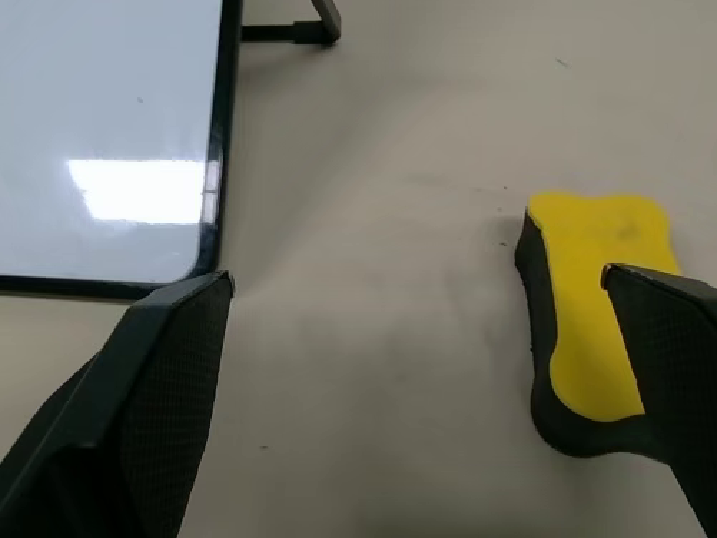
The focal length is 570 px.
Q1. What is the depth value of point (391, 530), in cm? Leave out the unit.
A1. 13.0

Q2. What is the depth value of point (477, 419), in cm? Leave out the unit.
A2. 14.2

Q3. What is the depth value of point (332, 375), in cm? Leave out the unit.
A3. 14.6

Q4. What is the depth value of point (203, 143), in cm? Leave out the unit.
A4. 14.4

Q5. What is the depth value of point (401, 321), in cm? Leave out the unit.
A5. 15.4

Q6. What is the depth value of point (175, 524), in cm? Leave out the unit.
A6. 7.5

